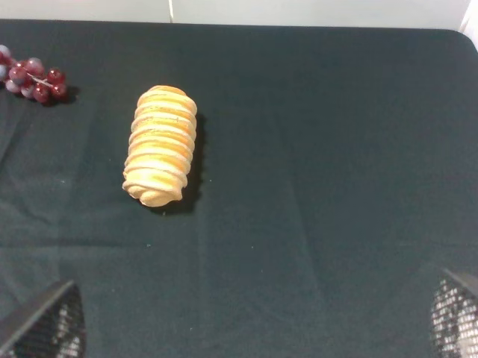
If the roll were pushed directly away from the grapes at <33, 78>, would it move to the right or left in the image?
Right
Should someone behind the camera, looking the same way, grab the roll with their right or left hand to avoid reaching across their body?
Left
